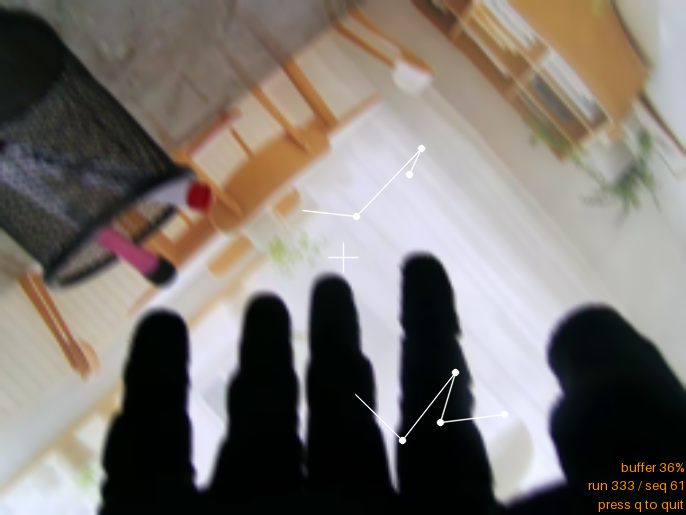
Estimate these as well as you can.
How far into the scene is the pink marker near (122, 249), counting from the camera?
approx. 22.5 cm
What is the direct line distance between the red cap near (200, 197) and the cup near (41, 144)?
approx. 7.5 cm
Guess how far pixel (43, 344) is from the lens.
approx. 46.5 cm
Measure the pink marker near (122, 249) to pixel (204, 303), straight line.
approx. 26.4 cm
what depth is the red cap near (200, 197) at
approx. 19.3 cm
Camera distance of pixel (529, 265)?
approx. 49.9 cm
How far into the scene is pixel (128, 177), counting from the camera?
approx. 18.3 cm
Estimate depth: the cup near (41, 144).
approx. 18.5 cm
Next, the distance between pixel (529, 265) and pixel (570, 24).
approx. 36.1 cm
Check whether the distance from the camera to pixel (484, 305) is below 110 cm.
yes
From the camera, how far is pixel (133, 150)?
approx. 19.1 cm
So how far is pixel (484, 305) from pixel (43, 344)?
approx. 53.4 cm
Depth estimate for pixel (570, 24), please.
approx. 55.2 cm
